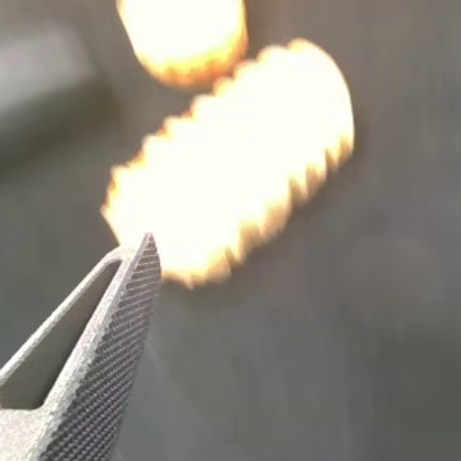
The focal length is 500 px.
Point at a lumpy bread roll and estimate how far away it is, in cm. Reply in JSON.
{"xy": [238, 159], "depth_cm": 25.3}
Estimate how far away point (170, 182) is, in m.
0.251
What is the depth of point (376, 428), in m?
0.228
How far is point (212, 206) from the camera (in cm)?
24.2
